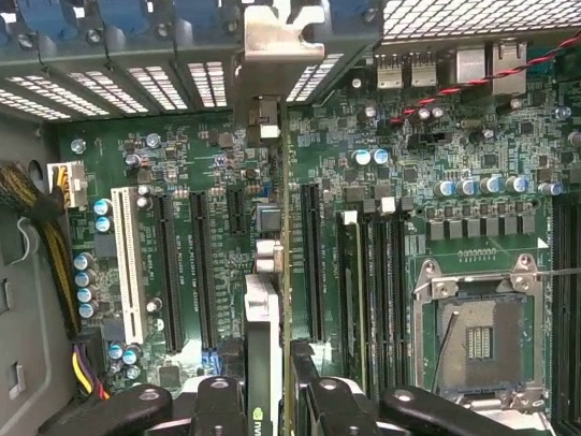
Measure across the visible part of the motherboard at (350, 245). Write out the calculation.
Actual size ≈ 28.6 cm
Edges: (72, 245), (570, 245)
Size in pixels = 570 − 72 = 498 px
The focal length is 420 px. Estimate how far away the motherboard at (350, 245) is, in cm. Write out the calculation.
Depth = focal length × actual size / size in pixels = 420 × 28.6 / 498 = 24.1 cm
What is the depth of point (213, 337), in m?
0.24
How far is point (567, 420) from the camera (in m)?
0.25
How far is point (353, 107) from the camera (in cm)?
23.4
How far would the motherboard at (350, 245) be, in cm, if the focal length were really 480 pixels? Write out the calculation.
Depth = focal length × actual size / size in pixels = 480 × 28.6 / 498 = 27.6 cm
